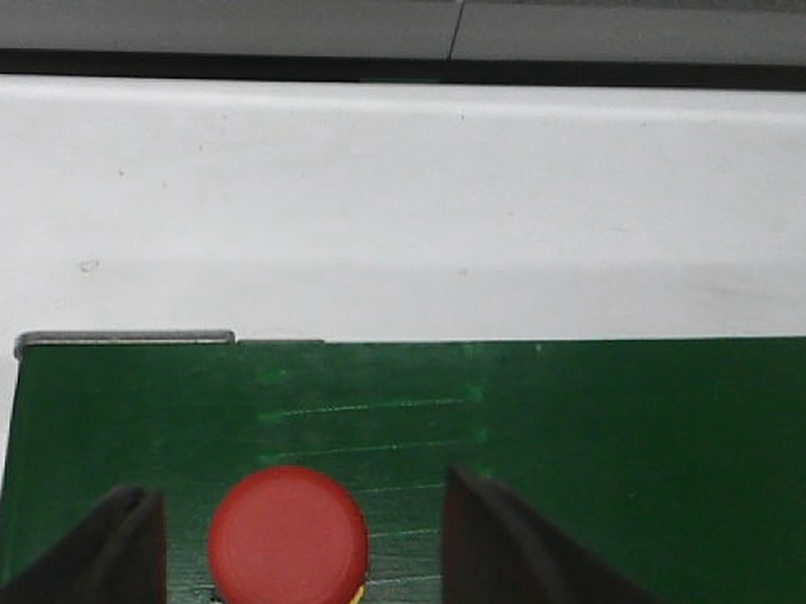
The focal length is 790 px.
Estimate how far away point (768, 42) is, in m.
0.414
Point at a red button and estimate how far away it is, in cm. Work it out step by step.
Pixel: (289, 540)
Opposite edges: (221, 504), (355, 593)
Span in pixels = √((355 - 221)² + (593 - 504)²) = 161 px
True span ≈ 3.8 cm
Distance from the camera = focal length × true span / span in pixels = 790 × 3.8 / 161 = 18.6 cm
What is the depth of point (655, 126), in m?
0.424
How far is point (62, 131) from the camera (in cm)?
41.6
